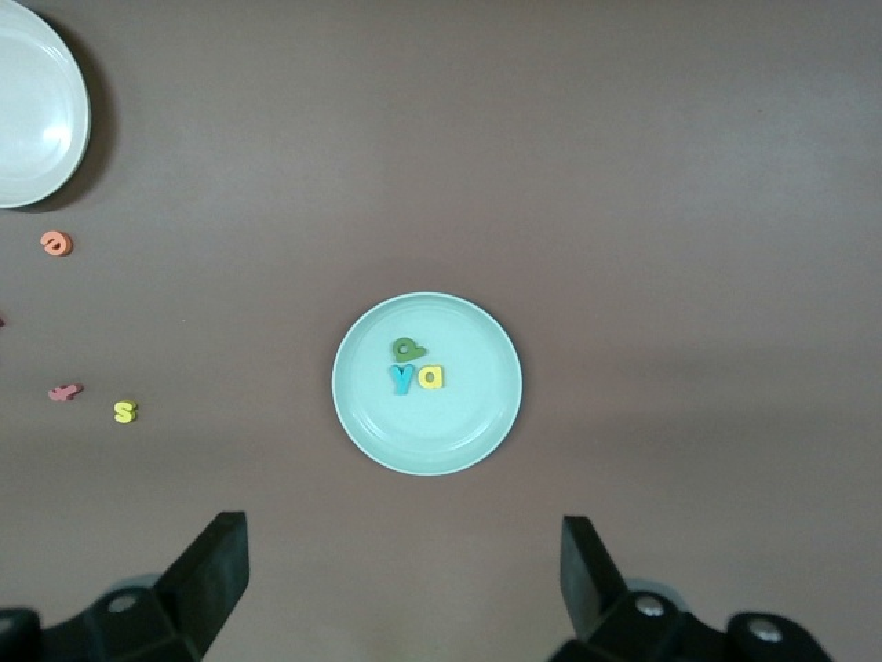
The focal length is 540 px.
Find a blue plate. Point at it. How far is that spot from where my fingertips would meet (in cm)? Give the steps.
Where the fingertips would meet: pixel (409, 527), depth ≈ 16.4 cm
Blue plate: pixel (427, 366), depth ≈ 57.4 cm
Forward = object depth - fingertip depth = 57.4 - 16.4 = 41.0 cm
Right of the fingertips ≈ -0.7 cm
Down from the fingertips ≈ -2.4 cm
Straight-line distance = √(forward² + right² + down²) = √(41.0² + (-0.7)² + (-2.4)²) = 41.1 cm
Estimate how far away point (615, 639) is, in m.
0.095
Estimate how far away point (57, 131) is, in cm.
54.0
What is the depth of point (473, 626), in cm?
63.4
